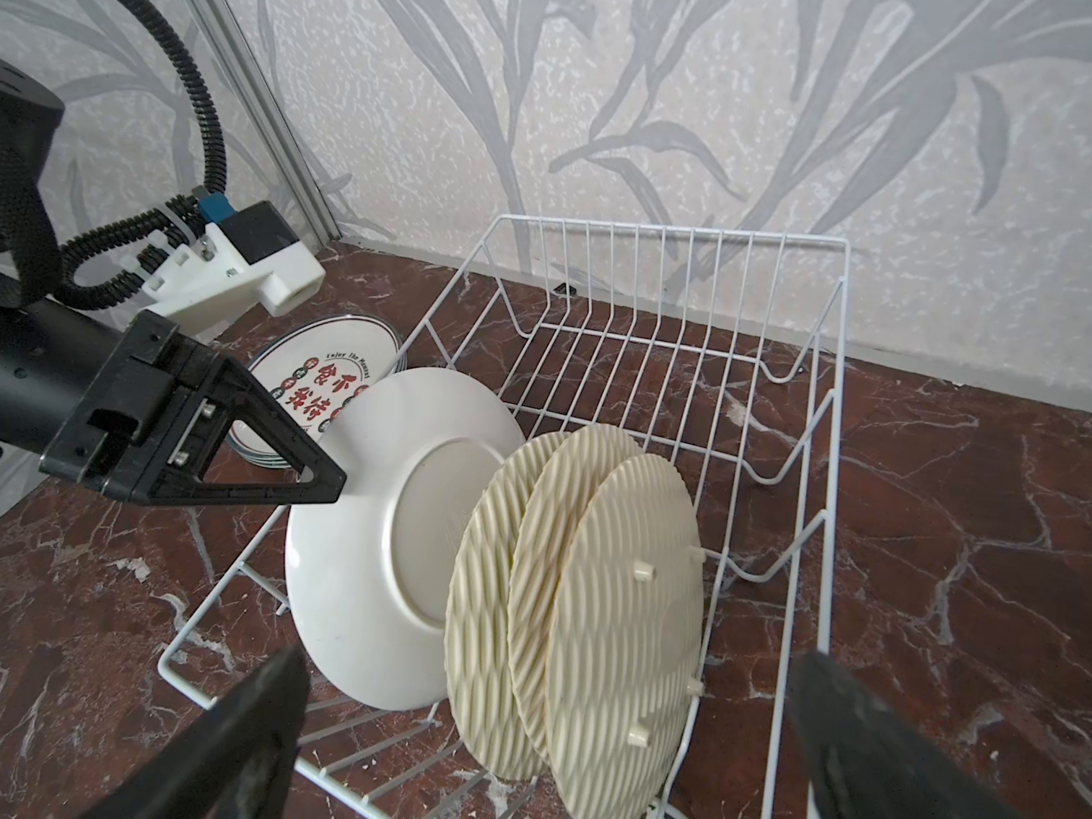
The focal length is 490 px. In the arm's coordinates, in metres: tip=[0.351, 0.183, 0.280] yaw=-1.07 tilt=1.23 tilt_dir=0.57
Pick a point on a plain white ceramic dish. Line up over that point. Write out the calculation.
Plain white ceramic dish: at (422, 439)
Where the gripper would land: (615, 801)
Offset right in the picture ≈ -0.099 m
Offset up in the picture ≈ 0.158 m
Picture right, in the arm's axes = (cos(yaw), sin(yaw)) = (cos(-1.07), sin(-1.07)) = (0.480, -0.877)
Picture up, in the arm's axes = (-sin(yaw), cos(yaw)) = (0.877, 0.480)
Move = offset right * picture right + offset up * picture up = -0.099 * (0.480, -0.877) + 0.158 * (0.877, 0.480) = (0.091, 0.163) m
Target = tip + move = (0.351, 0.183) + (0.091, 0.163) = (0.442, 0.346) m
Length of the move = sqrt(0.091^2 + 0.163^2) = 0.187 m
Lined up before moving (within 0.02 m)? 0.187 >= 0.02, so no
